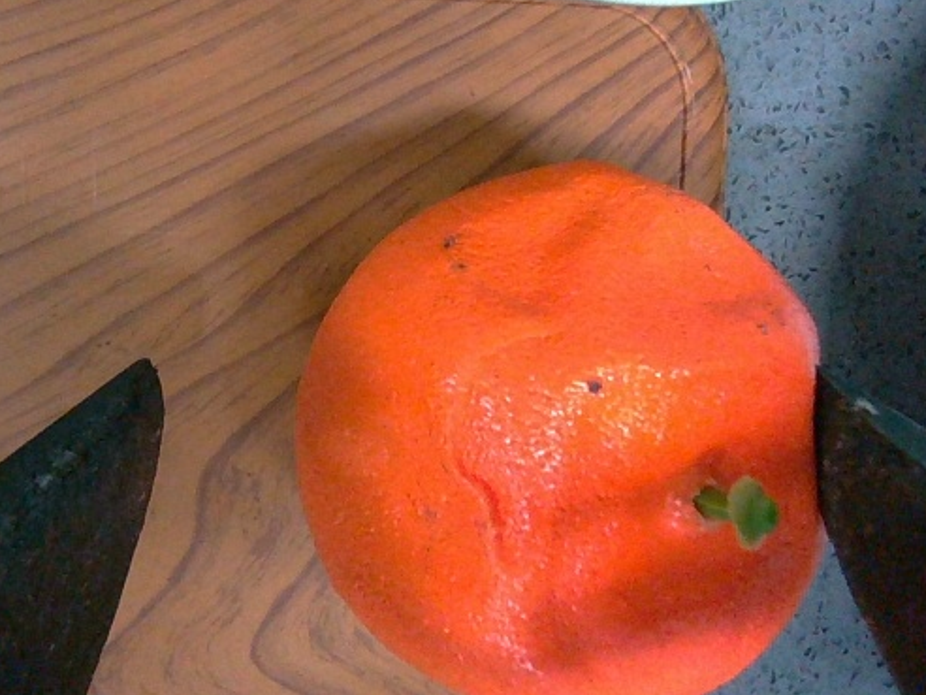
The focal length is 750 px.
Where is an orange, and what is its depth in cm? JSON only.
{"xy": [552, 432], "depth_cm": 8.5}
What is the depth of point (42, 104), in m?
0.12
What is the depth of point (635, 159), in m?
0.14
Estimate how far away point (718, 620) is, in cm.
8.7
